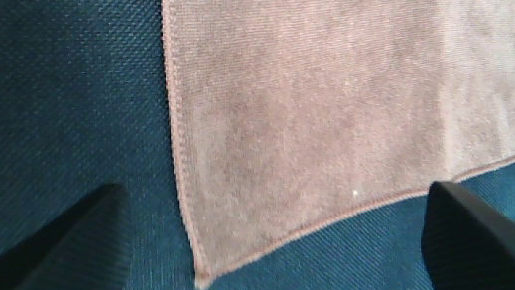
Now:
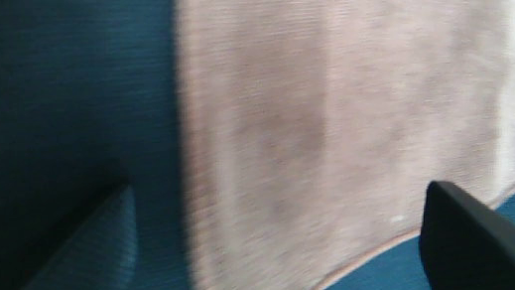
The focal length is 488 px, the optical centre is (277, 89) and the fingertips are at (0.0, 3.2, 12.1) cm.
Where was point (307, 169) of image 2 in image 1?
[269, 145]
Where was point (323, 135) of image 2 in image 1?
[282, 120]
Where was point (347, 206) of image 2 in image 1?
[307, 178]
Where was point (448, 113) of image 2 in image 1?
[392, 107]
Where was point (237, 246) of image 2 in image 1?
[210, 197]
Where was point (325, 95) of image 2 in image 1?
[281, 89]
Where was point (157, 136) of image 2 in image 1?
[147, 112]
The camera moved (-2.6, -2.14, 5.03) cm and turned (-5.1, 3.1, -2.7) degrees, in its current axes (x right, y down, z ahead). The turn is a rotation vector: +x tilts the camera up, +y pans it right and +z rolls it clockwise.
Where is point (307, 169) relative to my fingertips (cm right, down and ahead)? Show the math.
Match in image 1: (269, 145)
Lens distortion: small
Corrected for the turn = (269, 145) rotated by (5.1, -3.1, 2.7) degrees = (241, 100)
Disparity in y = 100 - 169 = -69 px
Pixels from centre = 100 - 89 = 11 px
Depth = (focal length × move down - pixels from centre × move ahead) / disparity = (488 × (-2.14) - 11 × 5.03) / (-69) = (-1044.32 - 55.33) / (-69) = -1099.65 / (-69) = 15.9 cm
Right of the camera = (x - centre x) × depth / focal length = (307 - 277) × 15.9 / 488 = 1.0 cm
Down from the camera = (y - centre y) × depth / focal length = (169 - 89) × 15.9 / 488 = 2.6 cm
Offset = (right, down, depth) - fingertips = (1.0, 2.6, 15.9) - (0.0, 3.2, 12.1) = (1.0, -0.6, 3.8) cm
Between the fingers? no
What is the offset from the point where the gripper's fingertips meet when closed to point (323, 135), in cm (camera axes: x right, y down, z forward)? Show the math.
Match in image 1: (282, 120)
Lens distortion: small
Corrected for the turn = (282, 120) rotated by (5.1, -3.1, 2.7) degrees = (255, 76)
Disparity in x = 255 - 323 = -68 px
Pixels from centre = 255 - 277 = -22 px
Depth = (focal length × move right - pixels from centre × move ahead) / disparity = (488 × (-2.6) - (-22) × 5.03) / (-68) = (-1268.8 - (-110.66)) / (-68) = -1158.14 / (-68) = 17.0 cm
Right of the camera = (x - centre x) × depth / focal length = (323 - 277) × 17.0 / 488 = 1.6 cm
Down from the camera = (y - centre y) × depth / focal length = (135 - 89) × 17.0 / 488 = 1.6 cm
Offset = (right, down, depth) - fingertips = (1.6, 1.6, 17.0) - (0.0, 3.2, 12.1) = (1.6, -1.6, 4.9) cm
Between the fingers? no
